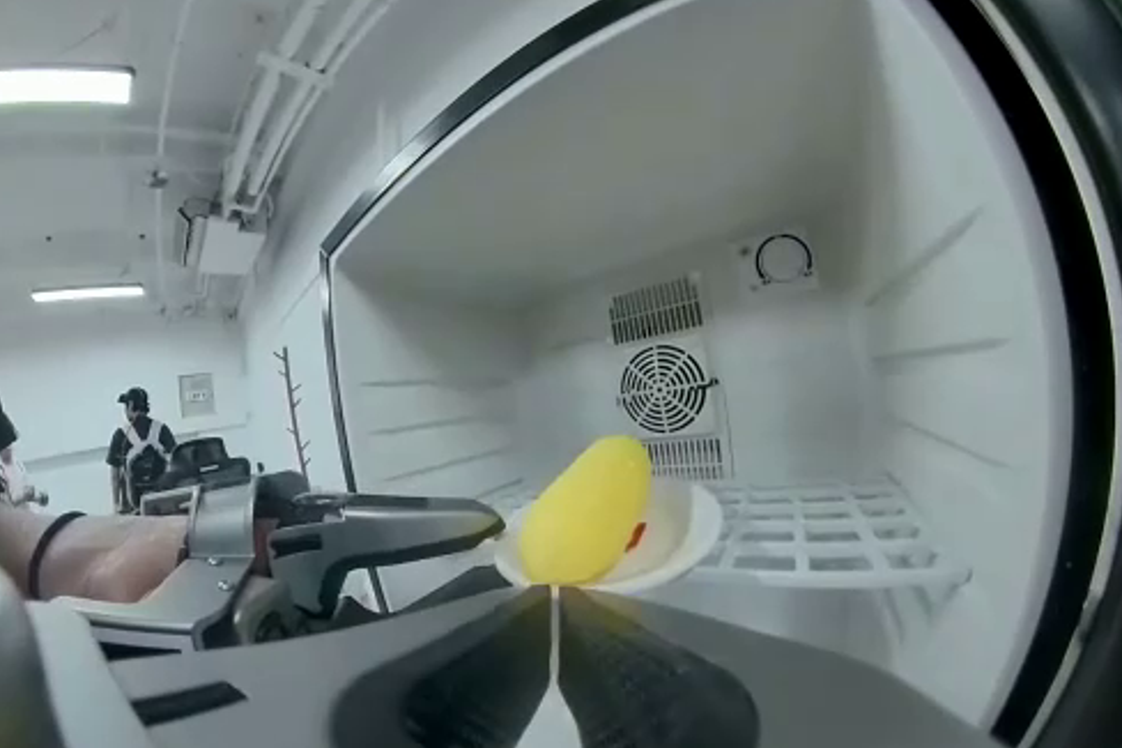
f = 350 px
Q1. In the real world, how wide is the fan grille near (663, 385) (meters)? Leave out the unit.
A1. 0.083

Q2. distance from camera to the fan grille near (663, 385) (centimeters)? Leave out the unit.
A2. 30.7

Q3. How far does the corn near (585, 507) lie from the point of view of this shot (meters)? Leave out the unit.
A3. 0.142

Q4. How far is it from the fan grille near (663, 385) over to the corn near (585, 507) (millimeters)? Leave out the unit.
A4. 197

